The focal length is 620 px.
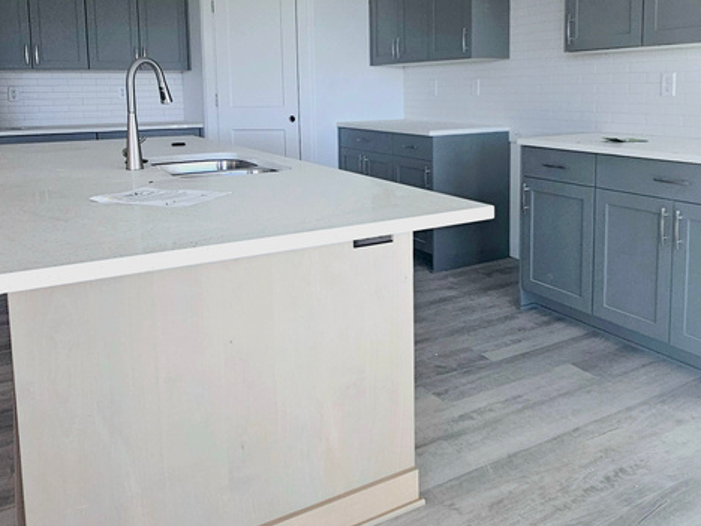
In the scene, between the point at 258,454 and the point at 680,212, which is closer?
the point at 258,454

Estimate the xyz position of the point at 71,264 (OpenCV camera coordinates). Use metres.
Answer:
(-0.46, -0.01, 1.06)

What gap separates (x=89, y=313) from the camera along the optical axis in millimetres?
1306

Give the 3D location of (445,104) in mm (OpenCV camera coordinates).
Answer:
(728, -1234, 4572)

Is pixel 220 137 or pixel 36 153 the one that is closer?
pixel 36 153

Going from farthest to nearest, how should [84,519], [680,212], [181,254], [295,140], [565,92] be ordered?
1. [295,140]
2. [565,92]
3. [680,212]
4. [84,519]
5. [181,254]

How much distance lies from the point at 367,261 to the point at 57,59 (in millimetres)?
4221

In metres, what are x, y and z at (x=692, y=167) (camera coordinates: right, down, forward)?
(1.31, -0.38, 2.32)

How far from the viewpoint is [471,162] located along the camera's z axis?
3.89 m

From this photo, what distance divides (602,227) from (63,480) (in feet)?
7.40

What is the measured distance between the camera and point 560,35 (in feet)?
11.2

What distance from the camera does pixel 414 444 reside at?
78.0 inches

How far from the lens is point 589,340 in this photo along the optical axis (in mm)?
2916

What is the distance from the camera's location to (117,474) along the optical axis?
1432mm

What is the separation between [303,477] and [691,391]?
5.33 feet

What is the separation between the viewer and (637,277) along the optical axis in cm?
264

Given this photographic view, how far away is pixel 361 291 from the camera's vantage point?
5.32 ft

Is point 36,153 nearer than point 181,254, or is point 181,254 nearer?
point 181,254

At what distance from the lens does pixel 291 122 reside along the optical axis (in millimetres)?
4772

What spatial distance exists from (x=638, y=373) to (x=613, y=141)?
3.32 ft

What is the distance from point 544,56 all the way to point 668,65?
2.78 ft

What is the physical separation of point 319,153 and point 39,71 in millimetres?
2349

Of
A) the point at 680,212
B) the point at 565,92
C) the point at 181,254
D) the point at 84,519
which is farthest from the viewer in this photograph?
the point at 565,92
